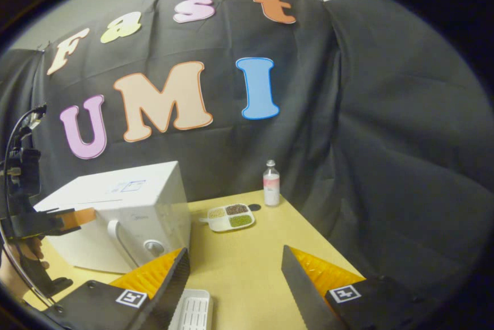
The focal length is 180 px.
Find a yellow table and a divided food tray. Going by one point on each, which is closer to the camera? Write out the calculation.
Yellow table: at (244, 272), depth ≈ 37.1 cm
Divided food tray: at (230, 217), depth ≈ 60.2 cm
Compare the depths: 37.1 < 60.2
Closer to the camera: yellow table
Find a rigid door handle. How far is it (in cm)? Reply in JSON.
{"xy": [113, 228], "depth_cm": 26.5}
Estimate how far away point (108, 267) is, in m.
0.34
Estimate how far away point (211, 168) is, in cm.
73.2
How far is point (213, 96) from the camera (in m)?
0.62
